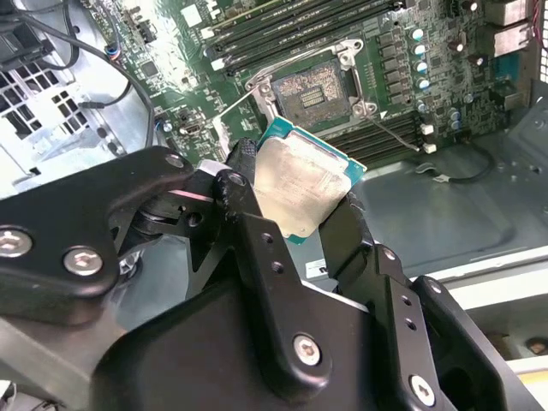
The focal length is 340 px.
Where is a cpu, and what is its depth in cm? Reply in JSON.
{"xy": [295, 167], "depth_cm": 13.8}
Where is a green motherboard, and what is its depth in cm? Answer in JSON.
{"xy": [445, 77], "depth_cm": 28.5}
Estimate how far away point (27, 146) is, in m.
0.250
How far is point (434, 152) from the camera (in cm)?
32.6
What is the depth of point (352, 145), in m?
0.322
